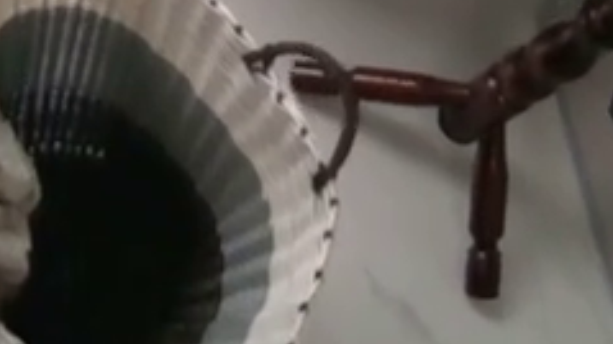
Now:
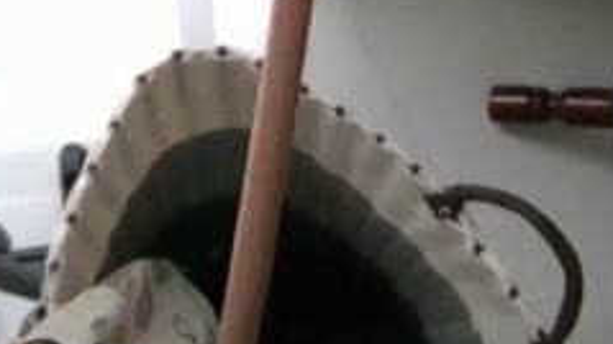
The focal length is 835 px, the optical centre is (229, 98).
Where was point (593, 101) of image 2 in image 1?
[376, 77]
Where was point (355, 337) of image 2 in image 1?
[153, 244]
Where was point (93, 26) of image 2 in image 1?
out of view
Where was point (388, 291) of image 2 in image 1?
[190, 192]
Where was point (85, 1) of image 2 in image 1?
out of view
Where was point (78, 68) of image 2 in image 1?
out of view
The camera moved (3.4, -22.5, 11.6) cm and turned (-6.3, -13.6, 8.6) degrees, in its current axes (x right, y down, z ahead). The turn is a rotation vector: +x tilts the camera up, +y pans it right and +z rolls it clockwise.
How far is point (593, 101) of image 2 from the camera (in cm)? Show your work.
Match in image 1: (376, 77)
Lens distortion: small
Corrected for the turn = (376, 77) rotated by (6.3, 13.6, -8.6) degrees = (583, -60)
Disparity in y = -60 - 101 = -161 px
Pixels from centre = -60 - 98 = -158 px
Depth = (focal length · move down - pixels from centre · move ahead) / disparity = (835 · (-22.5) - (-158) · 11.6) / (-161) = (-18787.5 - (-1832.8)) / (-161) = -16954.7 / (-161) = 105.3 cm
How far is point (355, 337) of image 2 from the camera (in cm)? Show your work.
Match in image 1: (153, 244)
Lens distortion: small
Corrected for the turn = (153, 244) rotated by (6.3, 13.6, -8.6) degrees = (367, 146)
Disparity in y = 146 - 337 = -191 px
Pixels from centre = 146 - 98 = 48 px
Depth = (focal length · move down - pixels from centre · move ahead) / disparity = (835 · (-22.5) - 48 · 11.6) / (-191) = (-18787.5 - 556.8) / (-191) = -19344.3 / (-191) = 101.3 cm
